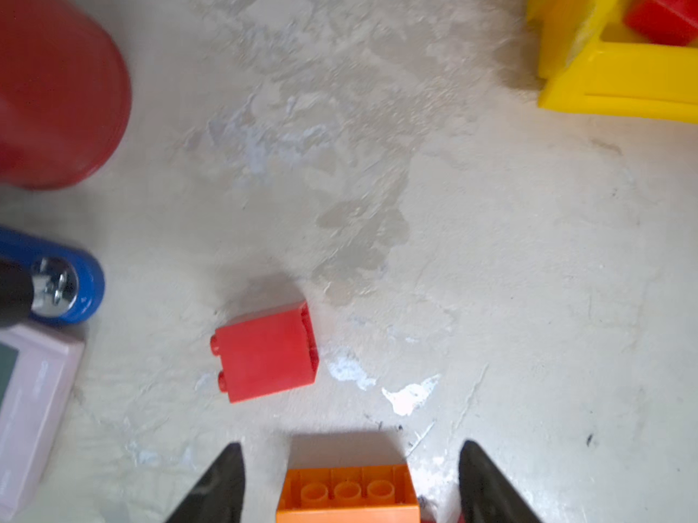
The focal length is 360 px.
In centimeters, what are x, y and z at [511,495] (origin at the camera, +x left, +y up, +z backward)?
(-3.3, -4.4, -7.4)

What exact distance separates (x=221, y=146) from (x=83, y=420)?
15.1 centimetres

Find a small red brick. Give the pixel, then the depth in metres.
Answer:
[265,352], 0.160 metres

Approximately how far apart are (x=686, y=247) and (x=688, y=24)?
0.340ft

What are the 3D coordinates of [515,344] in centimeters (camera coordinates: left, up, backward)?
(-8.8, -4.1, -19.2)

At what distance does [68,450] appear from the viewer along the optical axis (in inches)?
7.59

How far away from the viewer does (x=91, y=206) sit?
0.624 feet

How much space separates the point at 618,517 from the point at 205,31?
0.323 metres

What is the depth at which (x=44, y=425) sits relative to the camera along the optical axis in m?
0.175

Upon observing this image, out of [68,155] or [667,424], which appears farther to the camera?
[667,424]

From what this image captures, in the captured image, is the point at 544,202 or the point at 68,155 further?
the point at 544,202

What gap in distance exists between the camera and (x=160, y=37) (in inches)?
7.42

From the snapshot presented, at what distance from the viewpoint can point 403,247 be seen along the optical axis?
0.626 ft

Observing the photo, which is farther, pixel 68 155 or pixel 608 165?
pixel 608 165

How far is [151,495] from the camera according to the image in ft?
0.634

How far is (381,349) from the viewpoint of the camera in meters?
0.192

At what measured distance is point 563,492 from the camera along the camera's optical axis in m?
0.193

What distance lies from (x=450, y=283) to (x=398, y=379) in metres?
0.055
